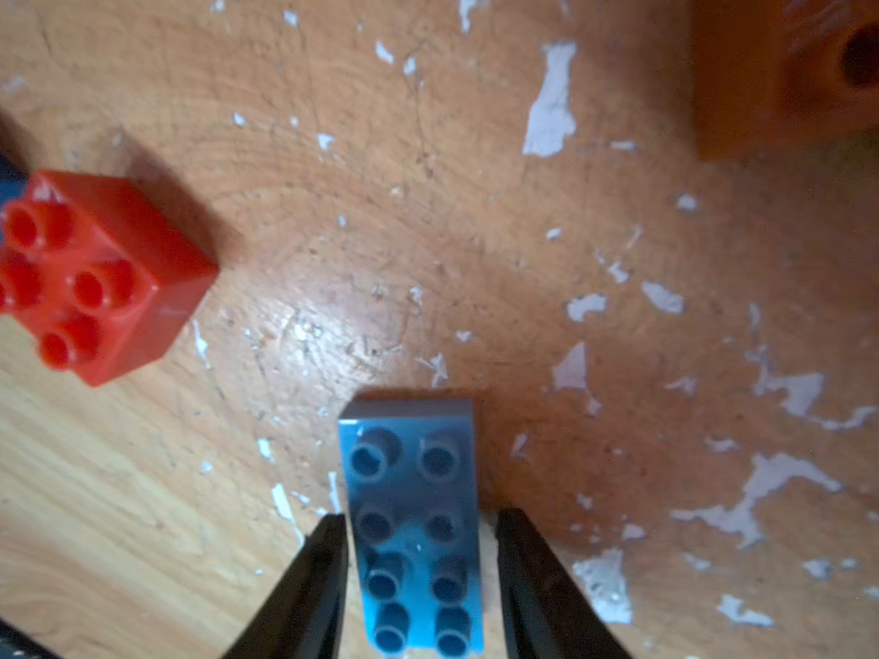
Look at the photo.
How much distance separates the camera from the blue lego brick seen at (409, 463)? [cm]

8 cm

